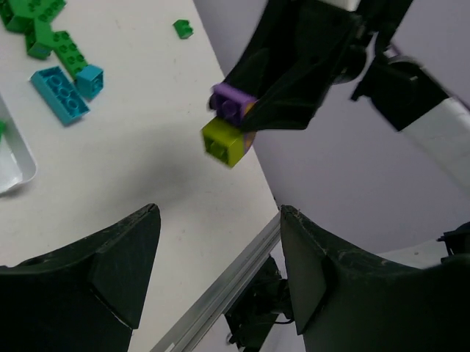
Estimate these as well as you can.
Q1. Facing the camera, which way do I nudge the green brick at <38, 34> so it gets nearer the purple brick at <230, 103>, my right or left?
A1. left

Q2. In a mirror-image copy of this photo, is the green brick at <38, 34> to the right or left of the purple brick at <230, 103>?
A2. right

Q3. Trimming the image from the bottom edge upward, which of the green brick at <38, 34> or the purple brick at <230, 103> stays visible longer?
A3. the green brick

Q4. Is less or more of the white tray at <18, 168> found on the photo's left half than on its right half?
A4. more

